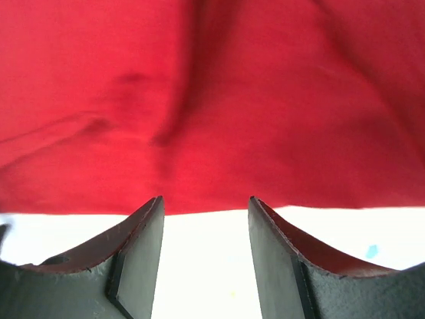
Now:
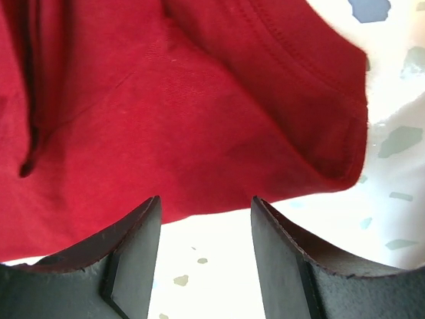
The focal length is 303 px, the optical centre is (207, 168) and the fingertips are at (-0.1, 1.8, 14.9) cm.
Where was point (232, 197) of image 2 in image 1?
[335, 195]
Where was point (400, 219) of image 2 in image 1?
out of view
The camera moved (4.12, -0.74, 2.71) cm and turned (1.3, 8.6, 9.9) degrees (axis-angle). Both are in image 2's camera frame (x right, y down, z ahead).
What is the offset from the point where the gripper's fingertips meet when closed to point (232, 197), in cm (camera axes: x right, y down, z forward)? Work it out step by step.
Match in image 1: (335, 195)
Lens distortion: small
Corrected for the turn = (335, 195) rotated by (-1.3, -8.6, -9.9) degrees = (288, 183)
Parallax in x = 288 - 232 = 56 px
Pixels from centre = 288 - 207 = 81 px
Depth = (focal length * move right - pixels from centre * move ahead) / parallax = (303 * 4.12 - 81 * 2.71) / 56 = (1248.36 - 219.51) / 56 = 1028.85 / 56 = 18.4 cm
Right of the camera = (x - centre x) * depth / focal length = (232 - 207) * 18.4 / 303 = 1.5 cm
Down from the camera = (y - centre y) * depth / focal length = (197 - 168) * 18.4 / 303 = 1.8 cm
Offset = (right, down, depth) - fingertips = (1.5, 1.8, 18.4) - (-0.1, 1.8, 14.9) = (1.6, 0.0, 3.5) cm
Between the fingers? no
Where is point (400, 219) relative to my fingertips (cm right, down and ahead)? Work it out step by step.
Match in image 1: out of view, so can't triangulate
Depth ≈ 15.8 cm
Right of the camera = (x - centre x) * depth / focal length = (400 - 207) * 15.8 / 303 = 10.1 cm
Down from the camera = (y - centre y) * depth / focal length = (219 - 168) * 15.8 / 303 = 2.7 cm
Offset = (right, down, depth) - fingertips = (10.1, 2.7, 15.8) - (-0.1, 1.8, 14.9) = (10.2, 0.9, 0.9) cm
Between the fingers? no
